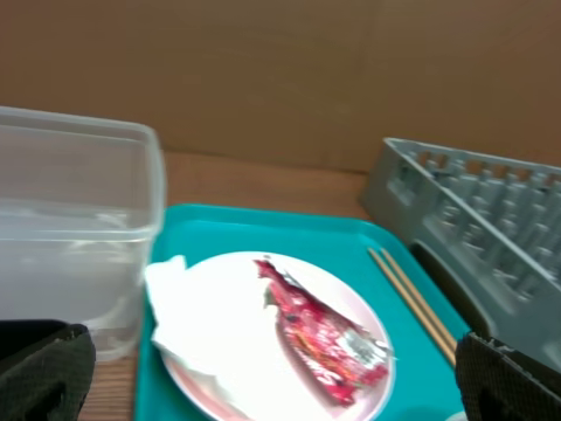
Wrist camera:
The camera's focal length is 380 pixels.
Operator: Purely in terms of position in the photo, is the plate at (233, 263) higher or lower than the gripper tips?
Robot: higher
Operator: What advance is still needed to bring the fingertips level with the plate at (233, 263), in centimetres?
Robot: 23.0
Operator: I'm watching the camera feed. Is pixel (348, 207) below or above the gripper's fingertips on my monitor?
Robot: above
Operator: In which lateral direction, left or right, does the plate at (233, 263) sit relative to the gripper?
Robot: left
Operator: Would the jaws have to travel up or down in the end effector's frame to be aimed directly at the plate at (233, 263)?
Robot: down
